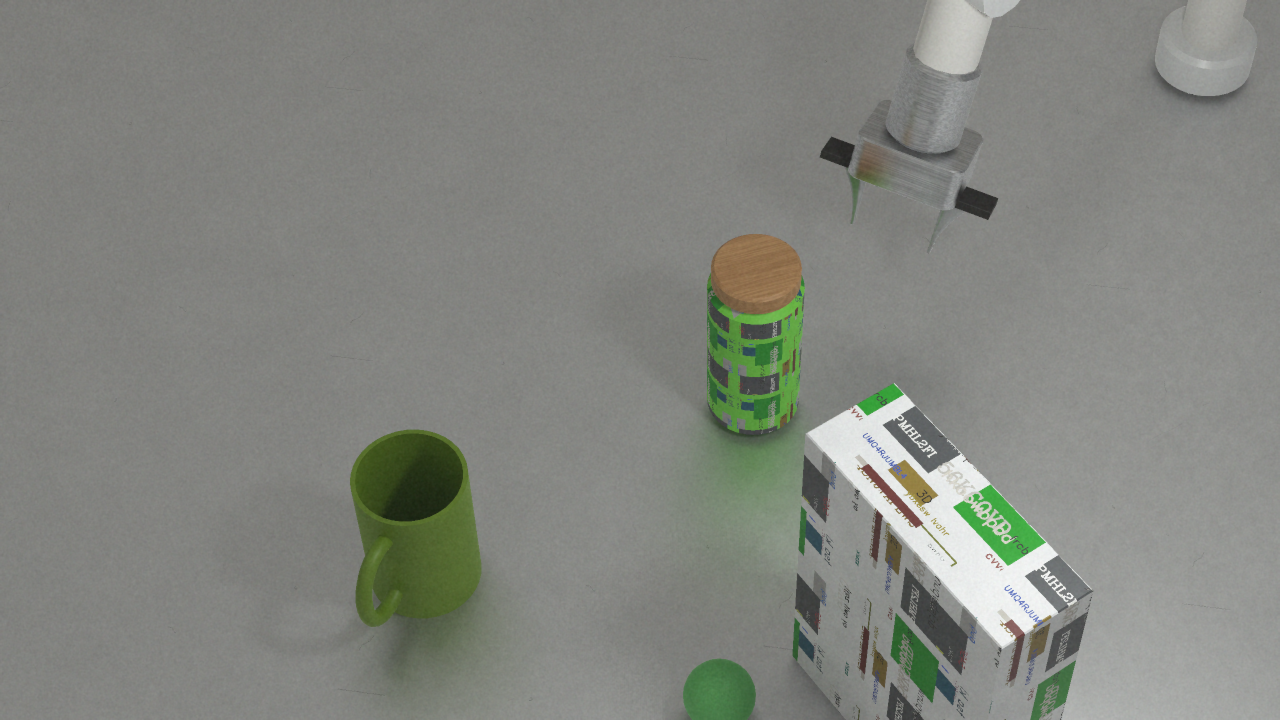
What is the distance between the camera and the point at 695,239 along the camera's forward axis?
5.127ft

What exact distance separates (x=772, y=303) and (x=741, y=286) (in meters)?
0.02

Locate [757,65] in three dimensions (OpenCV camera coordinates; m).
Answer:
(0.088, -0.220, 1.669)

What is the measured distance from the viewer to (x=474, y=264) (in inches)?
61.14

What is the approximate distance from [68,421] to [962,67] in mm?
625

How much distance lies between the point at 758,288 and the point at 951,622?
0.979ft

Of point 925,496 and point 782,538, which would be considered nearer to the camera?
point 925,496

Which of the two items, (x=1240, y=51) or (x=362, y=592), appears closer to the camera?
(x=362, y=592)

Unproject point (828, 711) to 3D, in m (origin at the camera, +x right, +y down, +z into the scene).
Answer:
(0.112, 0.209, 1.328)

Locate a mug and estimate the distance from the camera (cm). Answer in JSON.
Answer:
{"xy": [417, 551], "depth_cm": 131.7}

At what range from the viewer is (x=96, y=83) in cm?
167.3

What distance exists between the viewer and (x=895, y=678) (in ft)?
4.02

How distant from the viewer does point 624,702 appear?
52.54 inches

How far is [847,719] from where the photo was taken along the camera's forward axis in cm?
132.0

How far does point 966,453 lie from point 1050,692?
29.4 centimetres

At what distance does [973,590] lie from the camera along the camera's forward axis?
111.1cm

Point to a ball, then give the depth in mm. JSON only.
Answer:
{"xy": [719, 691], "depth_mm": 1291}

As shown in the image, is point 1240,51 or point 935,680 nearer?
point 935,680

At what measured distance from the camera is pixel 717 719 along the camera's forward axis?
4.243ft
